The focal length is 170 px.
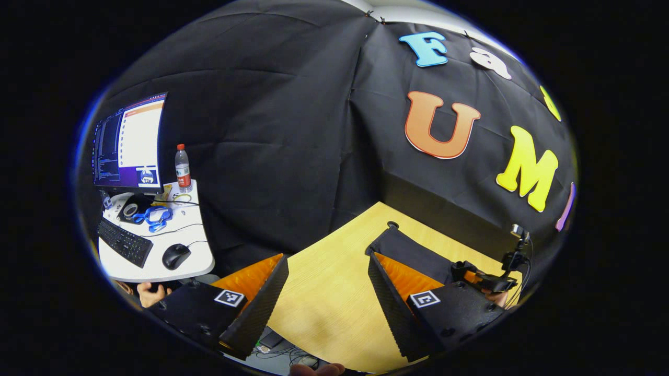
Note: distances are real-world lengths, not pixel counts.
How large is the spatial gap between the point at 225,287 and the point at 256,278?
25 millimetres

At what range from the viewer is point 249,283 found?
84mm

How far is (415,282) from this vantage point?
0.280 feet

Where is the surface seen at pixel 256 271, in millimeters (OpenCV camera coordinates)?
(-57, 68, 100)

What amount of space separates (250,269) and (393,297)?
101mm

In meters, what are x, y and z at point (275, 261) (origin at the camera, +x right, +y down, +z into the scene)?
(-0.049, 0.067, 0.122)

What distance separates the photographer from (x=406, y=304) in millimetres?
64

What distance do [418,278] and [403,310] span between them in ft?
0.126

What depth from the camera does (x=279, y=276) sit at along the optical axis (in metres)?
0.112

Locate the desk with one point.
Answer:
(323, 292)

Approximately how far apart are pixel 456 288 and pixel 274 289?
120 mm

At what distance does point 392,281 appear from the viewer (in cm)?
9.1

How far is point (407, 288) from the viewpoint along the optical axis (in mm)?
81

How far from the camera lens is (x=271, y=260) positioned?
0.399 feet

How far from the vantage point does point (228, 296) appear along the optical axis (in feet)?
0.190
